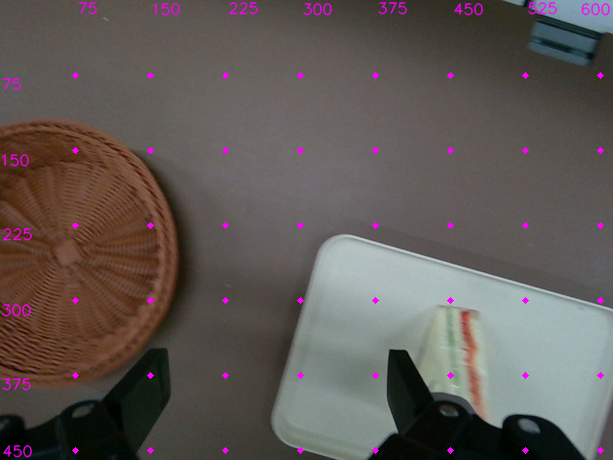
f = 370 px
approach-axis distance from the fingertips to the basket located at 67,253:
0.28 meters
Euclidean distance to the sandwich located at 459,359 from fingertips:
0.27 meters
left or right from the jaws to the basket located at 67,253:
left
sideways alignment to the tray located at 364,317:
right 0.08 meters
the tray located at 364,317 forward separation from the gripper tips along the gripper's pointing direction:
0.27 meters
